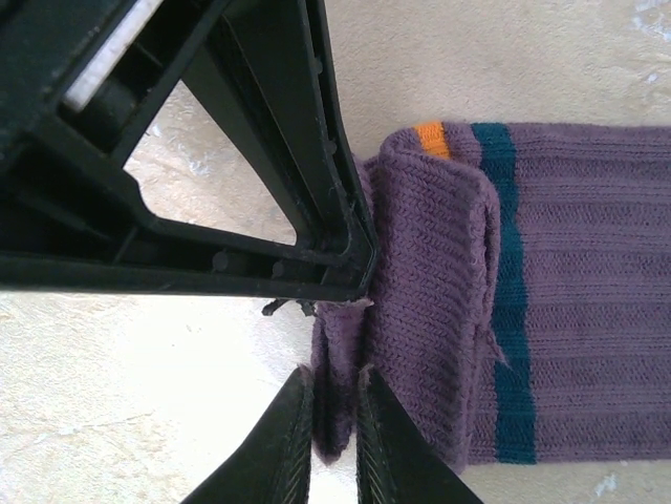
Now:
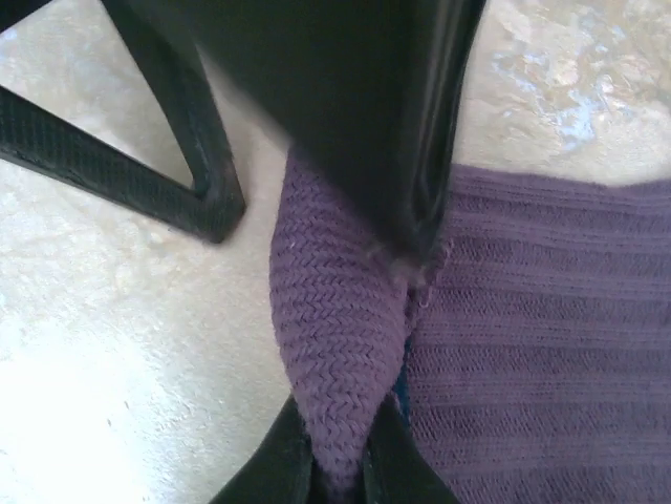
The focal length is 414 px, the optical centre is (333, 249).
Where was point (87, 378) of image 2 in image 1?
[277, 365]
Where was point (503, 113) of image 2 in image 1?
[647, 78]
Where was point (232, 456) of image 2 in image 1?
hidden
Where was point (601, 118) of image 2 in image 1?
out of view
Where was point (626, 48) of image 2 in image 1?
out of view
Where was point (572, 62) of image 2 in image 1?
out of view
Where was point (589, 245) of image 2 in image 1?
out of view
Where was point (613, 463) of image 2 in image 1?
out of view
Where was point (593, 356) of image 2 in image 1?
out of view
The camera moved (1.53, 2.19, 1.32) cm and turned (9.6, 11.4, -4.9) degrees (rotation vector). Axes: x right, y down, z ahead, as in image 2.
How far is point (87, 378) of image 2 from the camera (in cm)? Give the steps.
In image 1: (277, 365)
Lens distortion: small
Without the rotation = (277, 365) rotated by (-9.6, -11.4, 4.9) degrees = (168, 443)
Shift in x = 168 − 87 = 81 px
Pixels from centre = 168 − 333 = -165 px
Depth = (focal length × move right − pixels from centre × move ahead) ÷ shift = (414 × 1.53 − (-165) × 1.32) ÷ 81 = (633.42 − (-217.8)) ÷ 81 = 851.22 ÷ 81 = 10.5 cm
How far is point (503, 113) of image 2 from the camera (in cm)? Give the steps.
In image 1: (647, 78)
Lens distortion: small
Without the rotation = (647, 78) rotated by (-9.6, -11.4, 4.9) degrees = (531, 189)
Shift in y = 189 − 113 = 76 px
Pixels from centre = 189 − 249 = -60 px
Depth = (focal length × move down − pixels from centre × move ahead) ÷ shift = (414 × 2.19 − (-60) × 1.32) ÷ 76 = (906.66 − (-79.2)) ÷ 76 = 985.86 ÷ 76 = 13.0 cm
